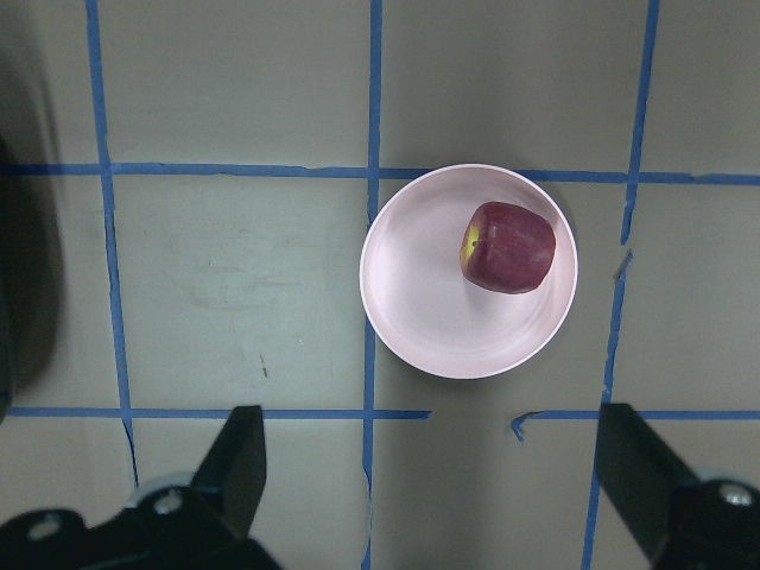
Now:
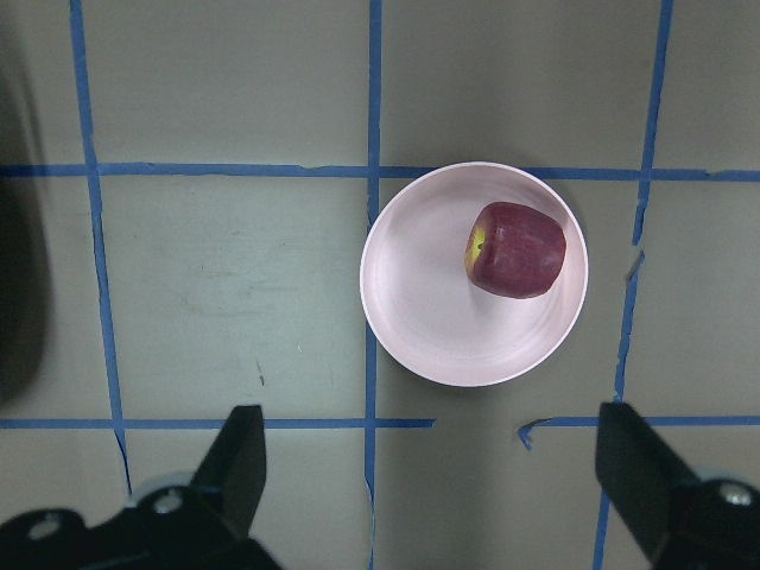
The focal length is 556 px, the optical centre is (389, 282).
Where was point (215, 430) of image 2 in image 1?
[218, 424]
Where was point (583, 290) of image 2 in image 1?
[573, 287]
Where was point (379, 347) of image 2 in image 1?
[378, 340]
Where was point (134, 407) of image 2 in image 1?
[142, 397]
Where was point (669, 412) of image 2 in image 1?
[657, 406]
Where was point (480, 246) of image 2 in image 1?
[474, 243]
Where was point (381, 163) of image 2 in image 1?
[381, 164]
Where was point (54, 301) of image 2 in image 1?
[66, 294]
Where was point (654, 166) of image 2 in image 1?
[641, 170]
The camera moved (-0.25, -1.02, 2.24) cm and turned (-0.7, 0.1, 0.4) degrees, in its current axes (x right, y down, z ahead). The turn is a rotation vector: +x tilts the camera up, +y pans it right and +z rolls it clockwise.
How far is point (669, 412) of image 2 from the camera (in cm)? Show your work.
Same point in image 1: (657, 406)
Lens distortion: small
Without the rotation = (657, 406) rotated by (0.7, -0.1, -0.4) degrees = (656, 397)
Parallax in y = 397 - 412 = -15 px
Pixels from centre = 397 - 282 = 115 px
Depth = (focal length × move down - pixels from centre × move ahead) / parallax = (556 × (-1.02) - 115 × 2.24) / (-15) = (-567.12 - 257.6) / (-15) = -824.72 / (-15) = 55.0 cm
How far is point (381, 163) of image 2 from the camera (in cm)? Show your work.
Same point in image 1: (381, 164)
Lens distortion: small
Without the rotation = (381, 164) rotated by (0.7, -0.1, -0.4) degrees = (379, 157)
Parallax in y = 157 - 163 = -6 px, too small to triangulate
Depth ≈ 47.8 cm
